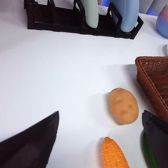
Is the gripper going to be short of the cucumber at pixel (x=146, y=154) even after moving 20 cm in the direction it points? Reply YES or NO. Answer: NO
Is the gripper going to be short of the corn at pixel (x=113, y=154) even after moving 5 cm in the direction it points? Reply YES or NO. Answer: YES
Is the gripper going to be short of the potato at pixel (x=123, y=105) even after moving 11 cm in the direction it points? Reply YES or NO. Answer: YES
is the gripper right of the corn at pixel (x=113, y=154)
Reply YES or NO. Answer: NO
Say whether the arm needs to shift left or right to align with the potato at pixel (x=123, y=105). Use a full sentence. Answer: The side of the gripper that the potato at pixel (x=123, y=105) is on is the right.
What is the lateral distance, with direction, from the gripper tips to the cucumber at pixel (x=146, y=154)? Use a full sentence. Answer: To be in line with the cucumber at pixel (x=146, y=154), the fingertips should slide 0.097 m to the right.
